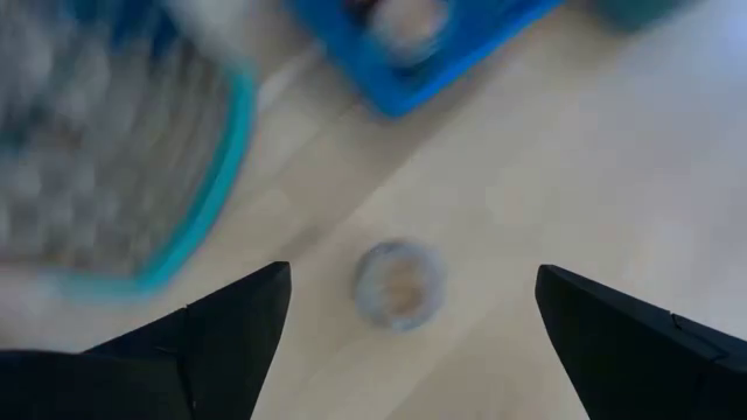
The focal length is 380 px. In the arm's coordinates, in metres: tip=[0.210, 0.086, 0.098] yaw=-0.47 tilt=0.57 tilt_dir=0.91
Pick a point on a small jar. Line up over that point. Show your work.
Small jar: at (398, 281)
Where the gripper would land: (384, 284)
Error right in the image: about 0.005 m
Error up in the image: about 0.000 m
Image right, in the arm's axes = (cos(yaw), sin(yaw)) = (cos(-0.47), sin(-0.47)) = (0.892, -0.453)
Image up, in the arm's axes = (-sin(yaw), cos(yaw)) = (0.453, 0.892)
Move = error right * image right + error up * image up = 0.005 * (0.892, -0.453) + 0.000 * (0.453, 0.892) = (0.004, -0.002) m
Goal = tip + move = (0.210, 0.086) + (0.004, -0.002) = (0.214, 0.084) m
Distance to move = sqrt(0.004^2 + (-0.002)^2) = 0.004 m
Lined up already (within 0.02 m)? 0.004 < 0.02, so yes
